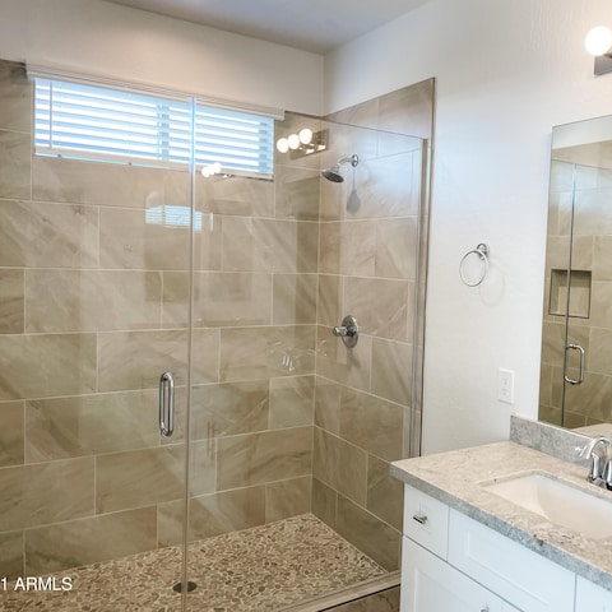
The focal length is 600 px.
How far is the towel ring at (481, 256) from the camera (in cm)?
234.6
